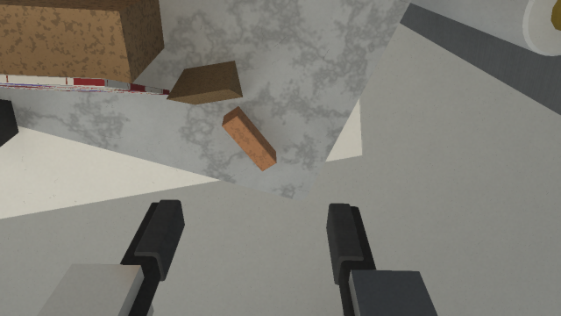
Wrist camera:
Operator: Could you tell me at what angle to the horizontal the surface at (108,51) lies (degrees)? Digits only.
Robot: 0
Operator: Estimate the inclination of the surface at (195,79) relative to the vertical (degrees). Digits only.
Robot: 0
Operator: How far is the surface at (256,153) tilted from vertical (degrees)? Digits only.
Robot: 90
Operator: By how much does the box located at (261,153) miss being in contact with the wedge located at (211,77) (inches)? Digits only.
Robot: 0.3
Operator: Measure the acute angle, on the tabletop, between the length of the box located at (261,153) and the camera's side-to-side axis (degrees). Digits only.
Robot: 56
